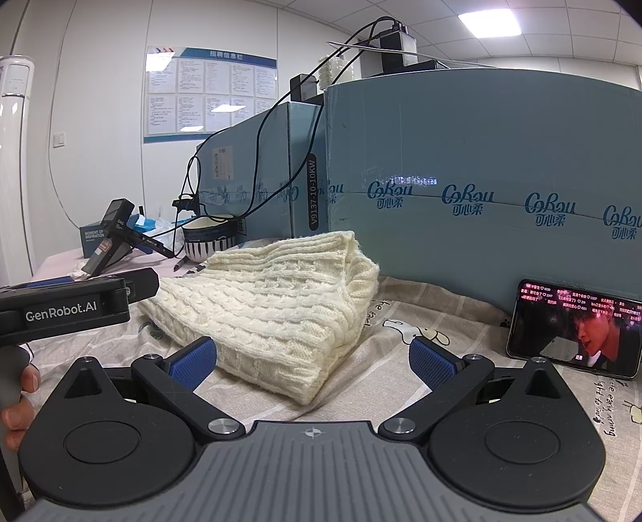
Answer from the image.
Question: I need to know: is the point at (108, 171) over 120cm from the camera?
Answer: yes

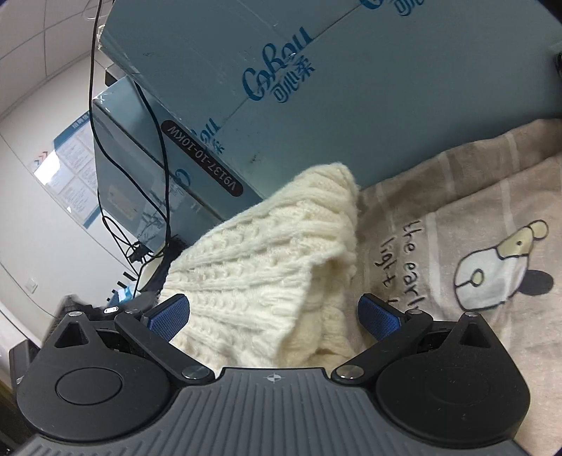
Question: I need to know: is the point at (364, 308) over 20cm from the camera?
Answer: no

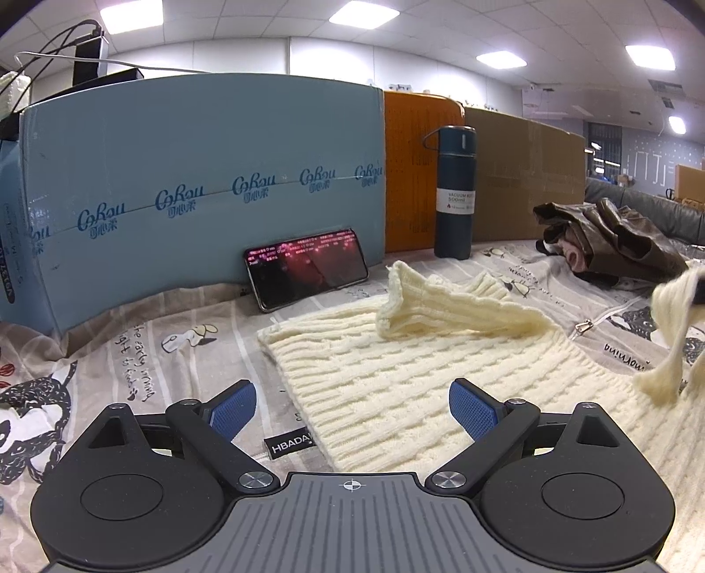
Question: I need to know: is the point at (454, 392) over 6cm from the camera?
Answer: yes

